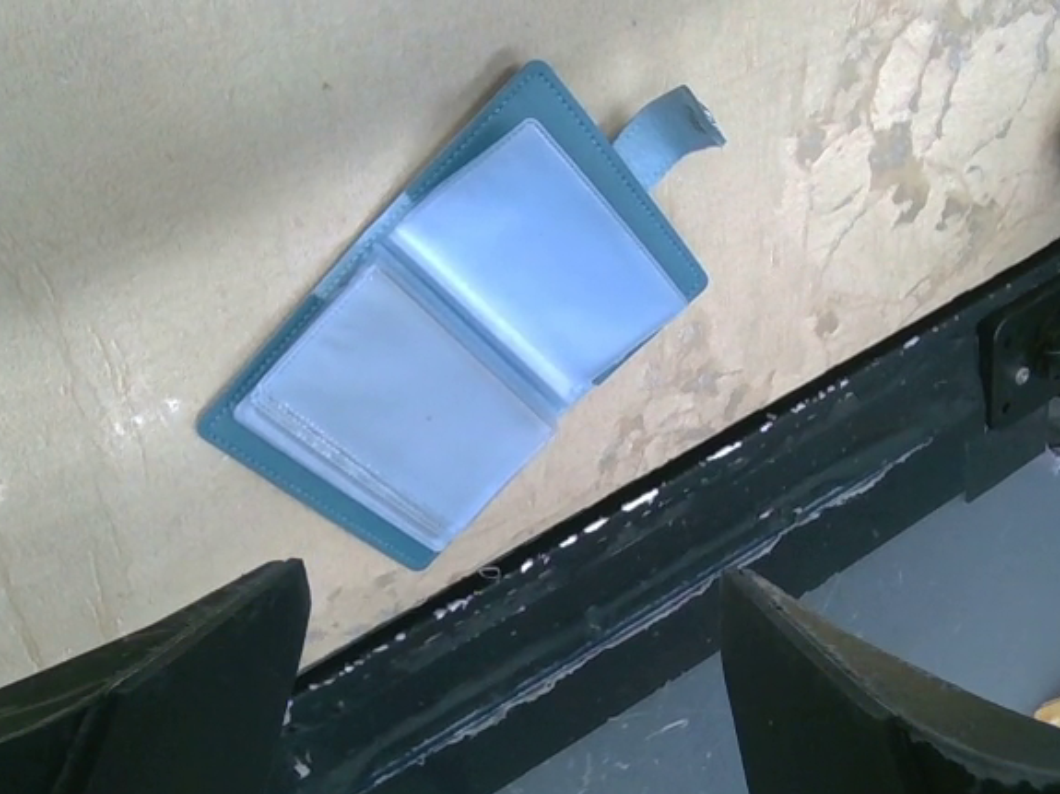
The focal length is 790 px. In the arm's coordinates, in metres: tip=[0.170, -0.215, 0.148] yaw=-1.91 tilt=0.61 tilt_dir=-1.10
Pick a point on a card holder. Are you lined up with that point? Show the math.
Card holder: at (471, 341)
Spot straight below the gripper: (349, 377)
Error right in the image ≈ 0.042 m
Error up in the image ≈ 0.006 m
Image right, in the arm's axes = (cos(yaw), sin(yaw)) = (cos(-1.91), sin(-1.91)) = (-0.333, -0.943)
Image up, in the arm's axes = (-sin(yaw), cos(yaw)) = (0.943, -0.333)
Move = error right × image right + error up × image up = 0.042 × (-0.333, -0.943) + 0.006 × (0.943, -0.333) = (-0.008, -0.042) m
Goal = tip + move = (0.170, -0.215) + (-0.008, -0.042) = (0.162, -0.257) m
Distance to move = √((-0.008)² + (-0.042)²) = 0.043 m
Lined up (within 0.02 m)? 0.043 ≥ 0.02, so no
